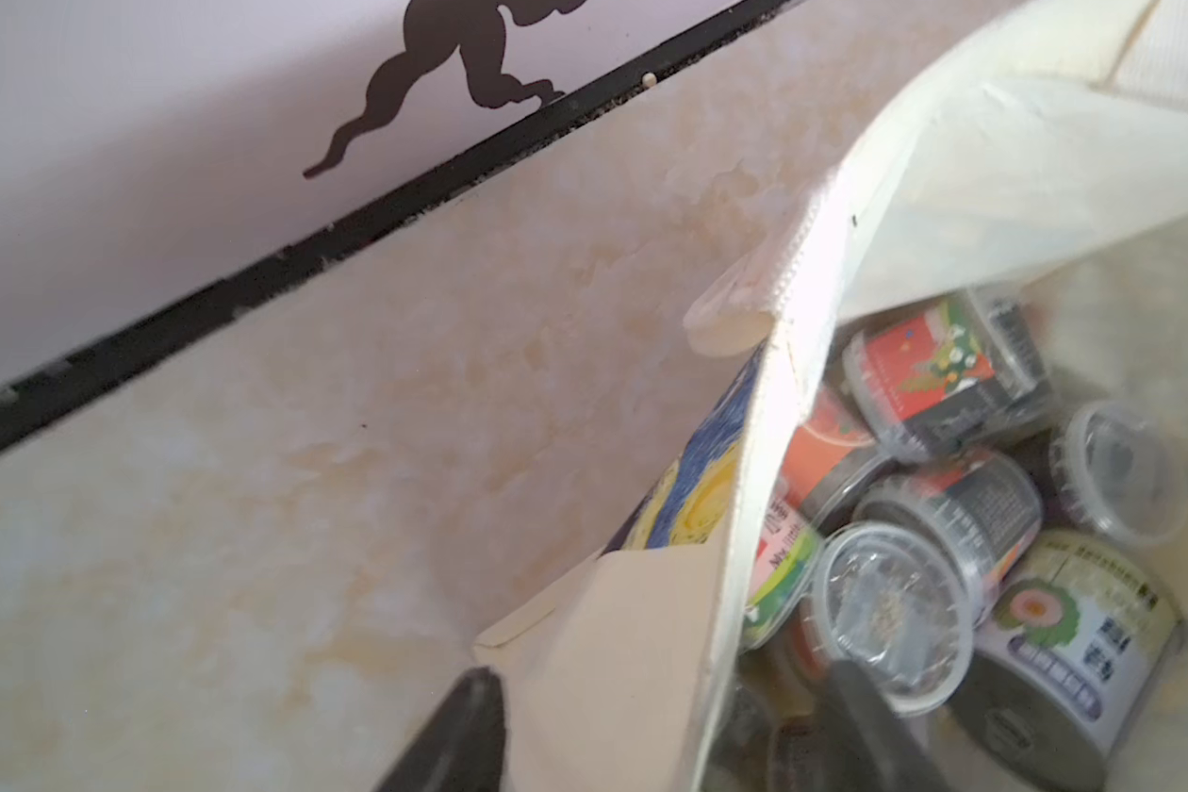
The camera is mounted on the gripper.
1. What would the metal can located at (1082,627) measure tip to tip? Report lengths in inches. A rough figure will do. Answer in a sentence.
I'd guess 4 inches.
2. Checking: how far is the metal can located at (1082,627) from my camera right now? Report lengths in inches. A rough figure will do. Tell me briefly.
About 11 inches.
